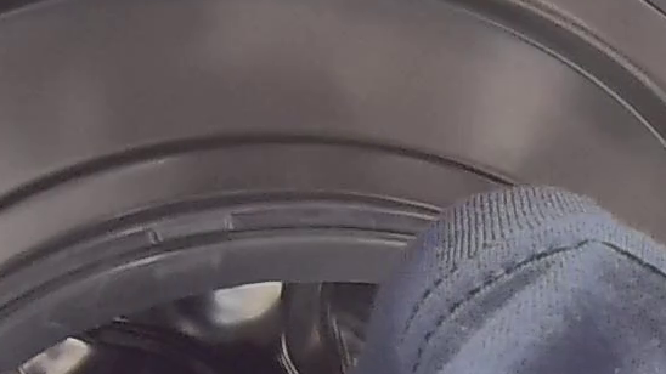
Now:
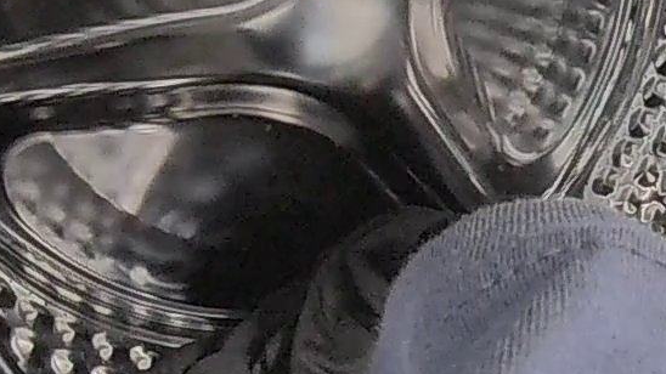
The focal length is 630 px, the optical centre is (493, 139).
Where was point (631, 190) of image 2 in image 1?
out of view
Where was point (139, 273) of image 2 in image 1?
out of view
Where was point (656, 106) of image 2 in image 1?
out of view
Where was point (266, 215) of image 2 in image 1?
out of view
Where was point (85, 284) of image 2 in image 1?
out of view
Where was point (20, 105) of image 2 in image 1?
out of view
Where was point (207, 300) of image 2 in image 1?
out of view
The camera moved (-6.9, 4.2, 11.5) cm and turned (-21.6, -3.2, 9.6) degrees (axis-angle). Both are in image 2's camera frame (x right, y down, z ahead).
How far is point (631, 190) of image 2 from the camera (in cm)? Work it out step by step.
In image 1: out of view, so can't triangulate
Estimated depth: about 36.3 cm
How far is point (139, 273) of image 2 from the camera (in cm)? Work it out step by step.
In image 1: out of view, so can't triangulate
Estimated depth: about 40.2 cm
